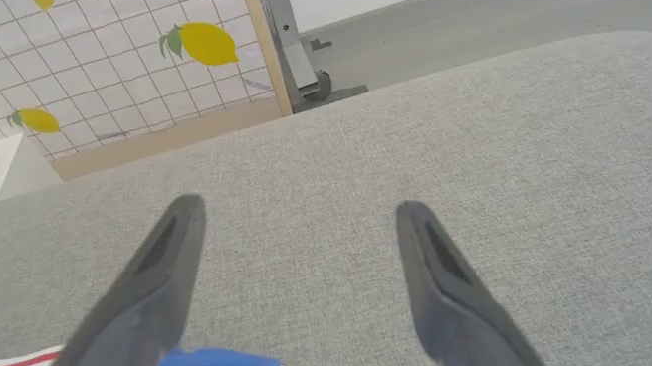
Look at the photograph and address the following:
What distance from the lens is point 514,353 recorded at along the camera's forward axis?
7.3cm

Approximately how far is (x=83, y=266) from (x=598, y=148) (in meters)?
0.306

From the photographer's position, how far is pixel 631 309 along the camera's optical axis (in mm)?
220

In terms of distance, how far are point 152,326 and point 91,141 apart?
894mm

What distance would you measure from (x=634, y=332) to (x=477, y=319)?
6.87 inches

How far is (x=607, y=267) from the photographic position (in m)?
0.234

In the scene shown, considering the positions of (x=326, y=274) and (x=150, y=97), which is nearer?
(x=326, y=274)

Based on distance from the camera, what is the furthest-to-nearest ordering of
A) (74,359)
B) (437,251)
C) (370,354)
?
(370,354), (437,251), (74,359)

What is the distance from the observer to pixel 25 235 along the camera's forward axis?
0.319m

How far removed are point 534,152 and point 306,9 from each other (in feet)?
2.578

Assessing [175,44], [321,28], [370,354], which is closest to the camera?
[370,354]

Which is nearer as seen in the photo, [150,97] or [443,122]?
[443,122]

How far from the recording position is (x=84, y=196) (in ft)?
1.121

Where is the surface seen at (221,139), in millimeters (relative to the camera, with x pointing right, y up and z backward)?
(-79, 33, -368)

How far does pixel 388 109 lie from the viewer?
34.8 cm

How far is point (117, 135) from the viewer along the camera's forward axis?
87.5 centimetres

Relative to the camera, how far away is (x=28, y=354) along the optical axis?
24.6cm

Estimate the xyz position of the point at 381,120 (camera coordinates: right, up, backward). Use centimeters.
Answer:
(3.8, 4.2, -33.6)

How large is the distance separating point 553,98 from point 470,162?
8.2 cm

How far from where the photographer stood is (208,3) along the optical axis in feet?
2.433

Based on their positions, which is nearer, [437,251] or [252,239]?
[437,251]

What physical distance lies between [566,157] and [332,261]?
0.144 meters

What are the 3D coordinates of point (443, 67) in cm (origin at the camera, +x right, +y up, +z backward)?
(22.0, 21.8, -93.5)
